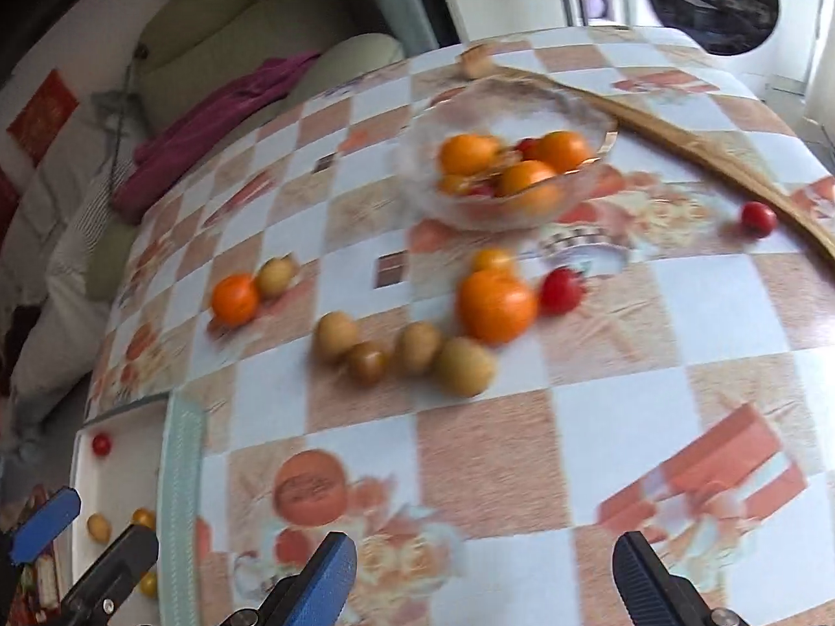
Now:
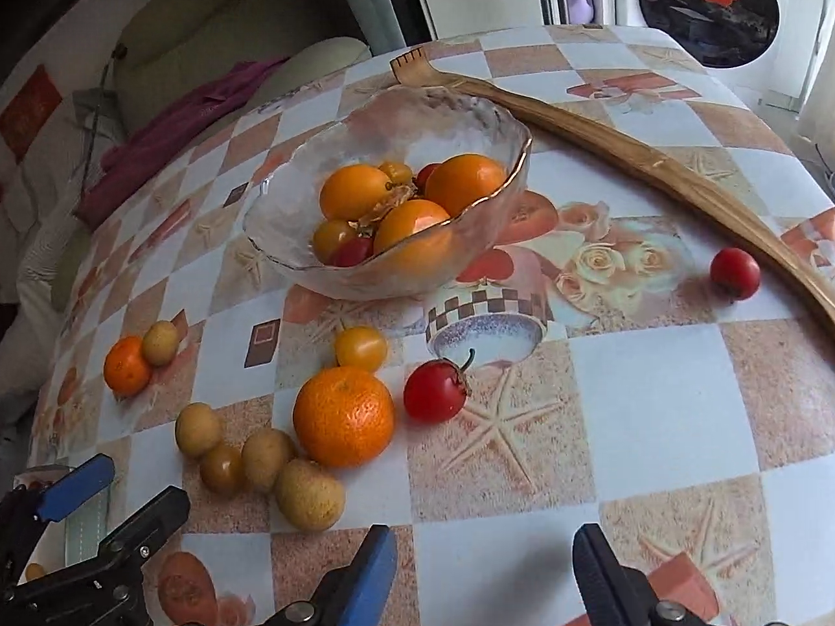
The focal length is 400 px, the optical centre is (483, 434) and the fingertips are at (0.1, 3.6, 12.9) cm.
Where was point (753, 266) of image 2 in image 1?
[770, 214]
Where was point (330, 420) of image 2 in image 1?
[493, 301]
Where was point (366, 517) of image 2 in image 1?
[509, 386]
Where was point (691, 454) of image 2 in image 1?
[742, 337]
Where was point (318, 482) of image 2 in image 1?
[479, 351]
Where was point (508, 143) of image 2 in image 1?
[588, 125]
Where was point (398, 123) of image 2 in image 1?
[490, 106]
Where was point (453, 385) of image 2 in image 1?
[577, 284]
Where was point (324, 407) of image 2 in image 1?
[487, 292]
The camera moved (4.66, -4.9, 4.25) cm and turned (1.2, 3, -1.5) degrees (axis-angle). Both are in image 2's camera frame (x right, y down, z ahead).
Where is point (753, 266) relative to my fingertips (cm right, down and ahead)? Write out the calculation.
Same point in image 1: (770, 214)
Lens distortion: too large to triangulate
Estimated depth ≈ 12.3 cm
Right of the camera ≈ 10.9 cm
Down from the camera ≈ -6.7 cm
From the fingertips = (right, down, depth) - fingertips = (10.9, -6.7, 12.3) - (0.1, 3.6, 12.9) = (10.8, -10.3, -0.6) cm
If I closed now, would that point be between the fingertips? no
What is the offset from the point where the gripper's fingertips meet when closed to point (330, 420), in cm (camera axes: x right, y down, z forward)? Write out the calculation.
Same point in image 1: (493, 301)
Lens distortion: small
Corrected for the turn = (493, 301) rotated by (-1.2, -3, 1.5) degrees = (475, 310)
Disparity in x = 475 - 330 = 145 px
Pixels from centre = 475 - 483 = -8 px
Depth = (focal length × move right - pixels from centre × move ahead) / disparity = (400 × 4.66 - (-8) × 4.25) / 145 = (1864 - (-34)) / 145 = 1898 / 145 = 13.1 cm
Right of the camera ≈ -5.2 cm
Down from the camera ≈ -0.5 cm
From the fingertips = (right, down, depth) - fingertips = (-5.2, -0.5, 13.1) - (0.1, 3.6, 12.9) = (-5.3, -4.1, 0.2) cm
If I closed now, would that point be between the fingertips? no
